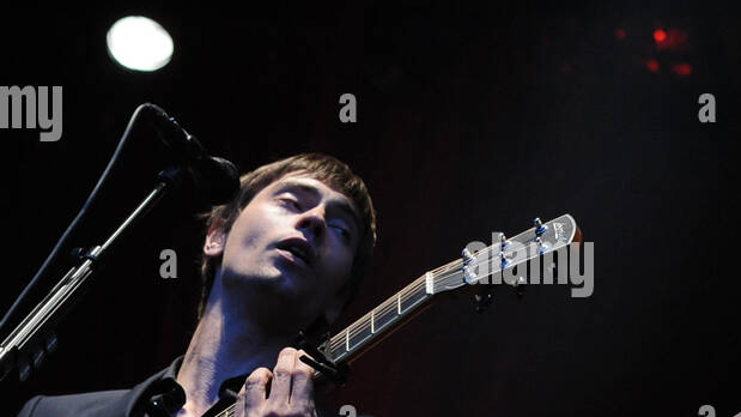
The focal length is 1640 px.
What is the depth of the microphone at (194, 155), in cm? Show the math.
Edge pixels: (139, 108), (234, 194)
Actual size parallel to the image plane ≈ 25.0 cm
Apparent size = √((234 - 139)² + (194 - 108)²) = 128 px
Depth = focal length · actual size / apparent size = 1640 · 25.0 / 128 = 320.3 cm
